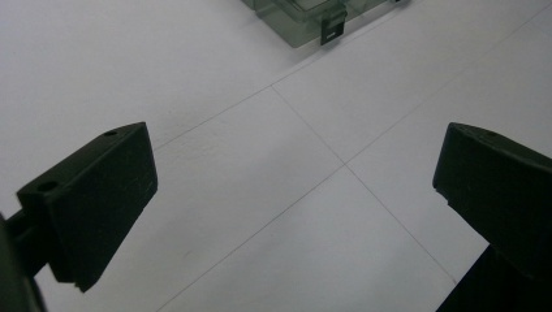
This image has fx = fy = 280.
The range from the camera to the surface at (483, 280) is 0.19 m.
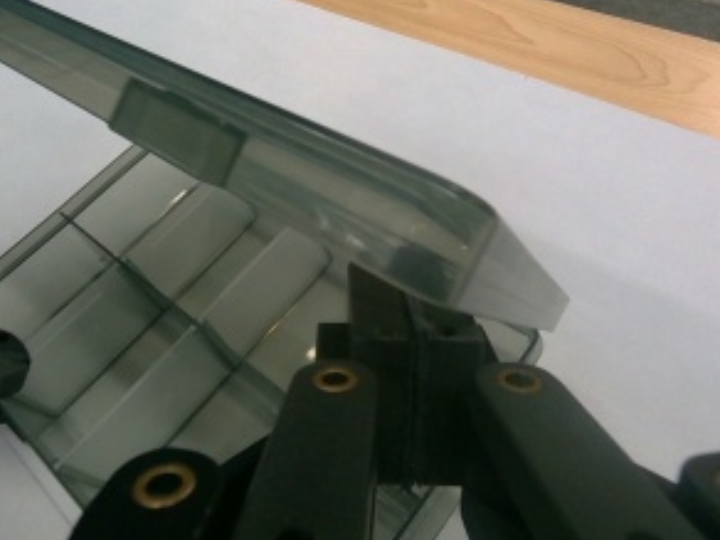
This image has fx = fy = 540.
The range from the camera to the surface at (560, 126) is 0.27 m.
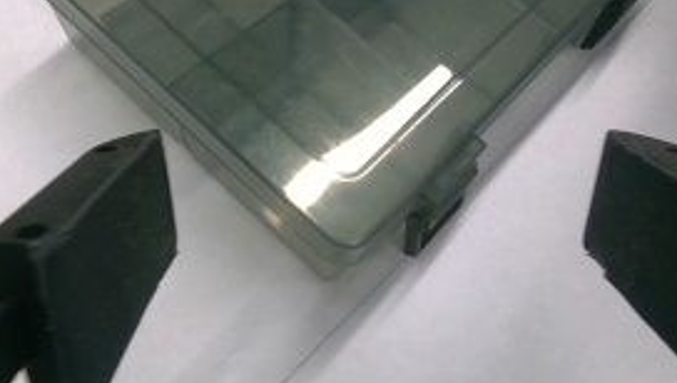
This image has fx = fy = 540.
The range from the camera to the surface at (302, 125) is 0.14 m.
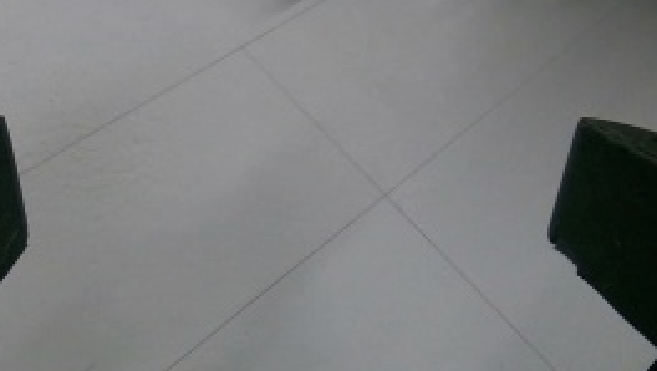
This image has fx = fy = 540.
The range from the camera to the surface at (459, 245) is 0.22 m.
